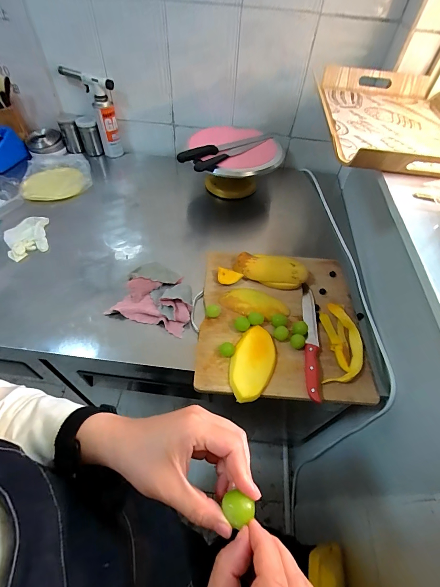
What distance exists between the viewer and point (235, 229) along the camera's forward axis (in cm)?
92.1

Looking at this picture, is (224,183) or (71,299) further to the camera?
(224,183)

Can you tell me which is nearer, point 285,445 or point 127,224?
point 127,224

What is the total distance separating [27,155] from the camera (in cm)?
92.2

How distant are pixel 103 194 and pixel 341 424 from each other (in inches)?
37.52

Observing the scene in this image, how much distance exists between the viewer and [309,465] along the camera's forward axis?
36.74 inches

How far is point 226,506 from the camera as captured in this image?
21.4 centimetres

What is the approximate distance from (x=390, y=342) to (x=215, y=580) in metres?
0.526

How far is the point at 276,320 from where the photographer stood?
580 millimetres

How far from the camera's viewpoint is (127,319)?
24.06 inches

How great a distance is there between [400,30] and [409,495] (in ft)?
3.406

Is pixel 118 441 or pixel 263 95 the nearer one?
pixel 118 441

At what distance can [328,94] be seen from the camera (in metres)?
0.663

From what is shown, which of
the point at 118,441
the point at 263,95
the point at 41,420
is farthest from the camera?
the point at 263,95

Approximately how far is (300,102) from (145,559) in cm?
108.7

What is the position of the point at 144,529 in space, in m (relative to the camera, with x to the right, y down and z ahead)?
(-0.079, 0.246, 0.295)

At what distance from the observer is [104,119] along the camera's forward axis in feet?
2.953

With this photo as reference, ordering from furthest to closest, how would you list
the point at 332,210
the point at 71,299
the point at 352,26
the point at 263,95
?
the point at 332,210 > the point at 263,95 > the point at 352,26 > the point at 71,299

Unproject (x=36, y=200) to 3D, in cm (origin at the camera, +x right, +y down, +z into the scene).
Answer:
(-54.0, -27.2, 83.3)

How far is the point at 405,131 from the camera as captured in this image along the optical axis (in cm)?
56.9

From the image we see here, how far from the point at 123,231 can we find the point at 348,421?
76.2cm

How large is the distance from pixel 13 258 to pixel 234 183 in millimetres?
629

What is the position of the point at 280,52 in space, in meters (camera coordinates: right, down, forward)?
(0.170, -0.676, 0.794)
